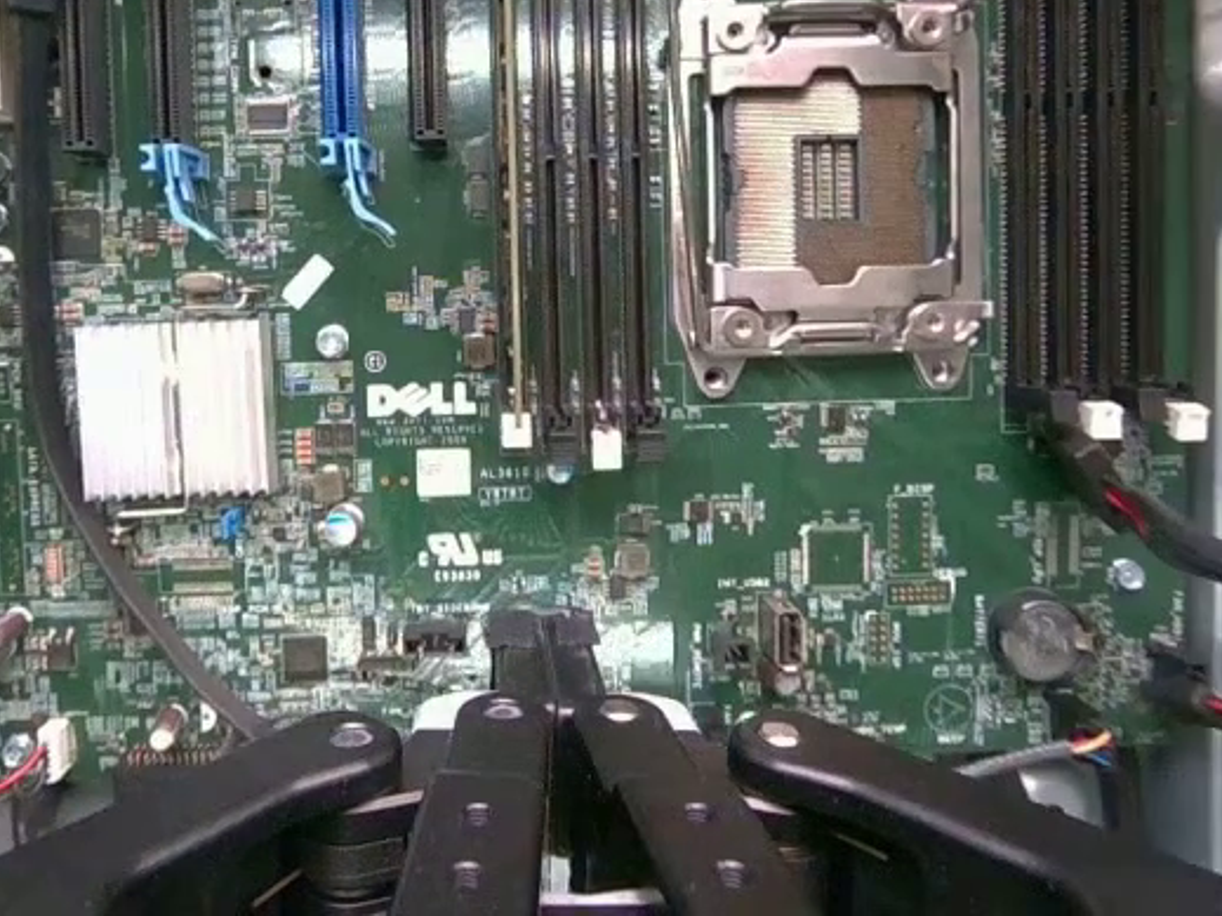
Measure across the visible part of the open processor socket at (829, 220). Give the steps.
Real size ≈ 8.4 cm
Edge pixels: (823, 2), (834, 355)
Size in pixels = √((834 - 823)² + (355 - 2)²) = 353 px
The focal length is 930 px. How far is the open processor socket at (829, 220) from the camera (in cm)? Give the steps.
Distance from the camera = focal length · real size / size in pixels = 930 · 8.4 / 353 = 22.1 cm
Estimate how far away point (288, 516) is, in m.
0.23
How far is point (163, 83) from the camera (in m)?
0.22
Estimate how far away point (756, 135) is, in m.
0.22
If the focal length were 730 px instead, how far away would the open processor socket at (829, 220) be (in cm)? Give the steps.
Distance from the camera = focal length · real size / size in pixels = 730 · 8.4 / 353 = 17.4 cm
